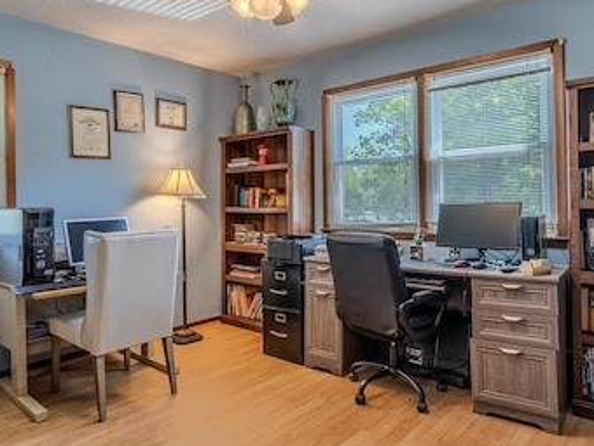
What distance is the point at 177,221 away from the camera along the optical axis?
4.14 meters

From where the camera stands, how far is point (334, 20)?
324 cm

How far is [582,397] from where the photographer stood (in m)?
2.64

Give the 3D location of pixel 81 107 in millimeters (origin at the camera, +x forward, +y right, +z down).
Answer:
(3378, -1611, -862)

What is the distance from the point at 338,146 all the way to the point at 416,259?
1.24m

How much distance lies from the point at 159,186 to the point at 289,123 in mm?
1229

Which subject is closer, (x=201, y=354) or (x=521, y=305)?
(x=521, y=305)

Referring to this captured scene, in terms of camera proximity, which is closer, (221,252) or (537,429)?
(537,429)

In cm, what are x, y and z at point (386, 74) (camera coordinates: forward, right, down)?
(363, 68, -115)

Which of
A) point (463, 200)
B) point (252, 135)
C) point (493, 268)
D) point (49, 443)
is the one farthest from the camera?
point (252, 135)

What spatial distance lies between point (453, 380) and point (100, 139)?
299cm

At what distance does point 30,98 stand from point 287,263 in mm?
2128

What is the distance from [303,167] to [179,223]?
1206mm

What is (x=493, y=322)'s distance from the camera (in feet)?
8.56

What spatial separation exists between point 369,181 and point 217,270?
1.71 m

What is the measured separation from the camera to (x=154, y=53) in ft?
12.6

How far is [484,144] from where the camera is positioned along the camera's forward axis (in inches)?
126

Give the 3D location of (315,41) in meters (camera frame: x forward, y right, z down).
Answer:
(3.68, 0.13, -1.44)

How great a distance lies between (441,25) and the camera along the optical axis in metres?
3.35

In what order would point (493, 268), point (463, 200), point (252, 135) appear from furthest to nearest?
point (252, 135)
point (463, 200)
point (493, 268)

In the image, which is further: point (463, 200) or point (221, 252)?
point (221, 252)

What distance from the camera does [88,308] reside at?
2.52 metres

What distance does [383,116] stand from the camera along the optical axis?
369cm
